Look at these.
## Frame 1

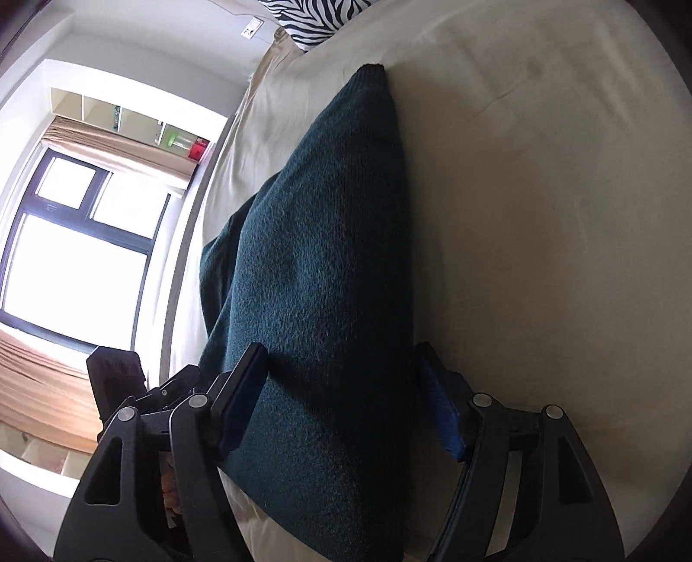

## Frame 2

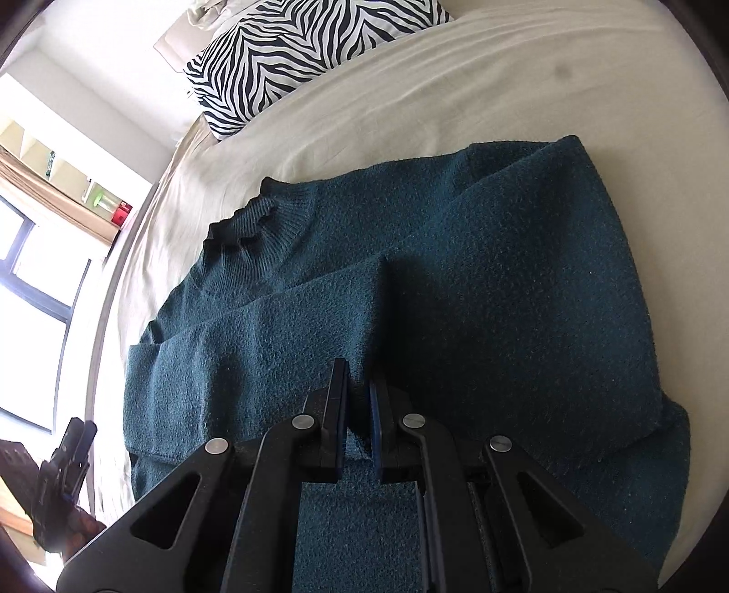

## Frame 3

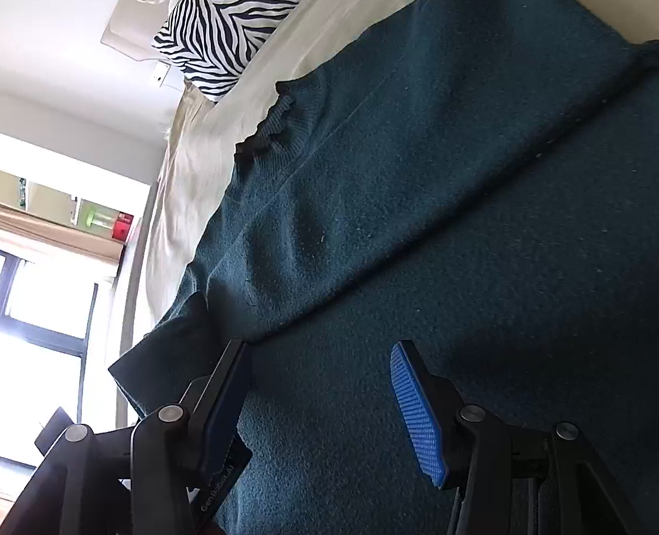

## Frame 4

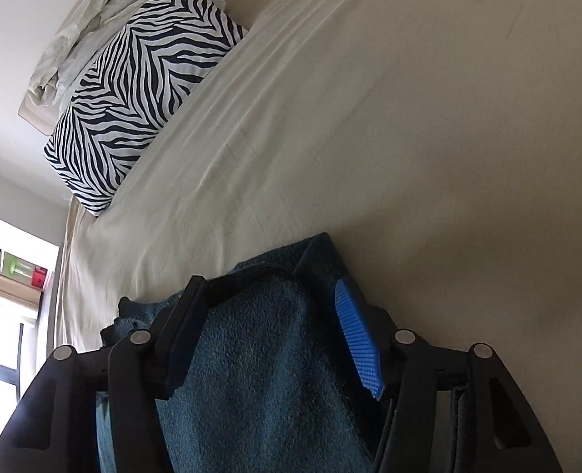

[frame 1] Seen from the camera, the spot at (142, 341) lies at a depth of 1739 millimeters.
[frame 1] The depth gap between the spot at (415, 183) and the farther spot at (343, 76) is 119 millimeters.
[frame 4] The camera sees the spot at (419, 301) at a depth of 114 millimeters.
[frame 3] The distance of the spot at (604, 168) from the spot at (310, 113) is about 224 millimeters.
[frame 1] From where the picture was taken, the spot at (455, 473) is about 87 millimeters away.
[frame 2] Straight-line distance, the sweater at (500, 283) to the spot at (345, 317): 78 millimeters.
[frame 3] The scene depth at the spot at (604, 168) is 91 millimeters.
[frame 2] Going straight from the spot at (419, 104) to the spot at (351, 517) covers 297 millimeters.
